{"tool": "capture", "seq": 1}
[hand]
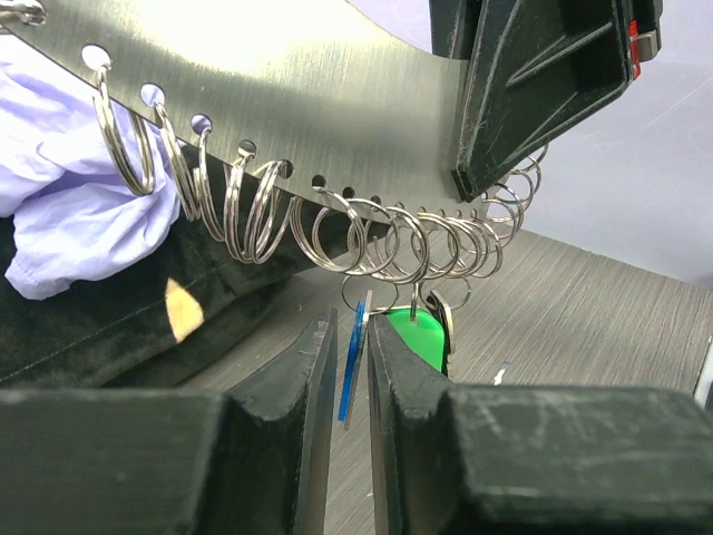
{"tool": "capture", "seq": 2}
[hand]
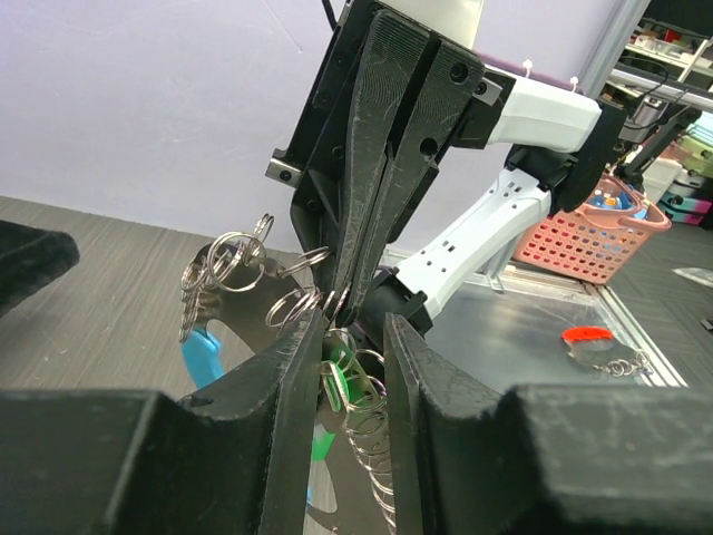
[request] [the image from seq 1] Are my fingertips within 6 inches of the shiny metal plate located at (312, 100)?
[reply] yes
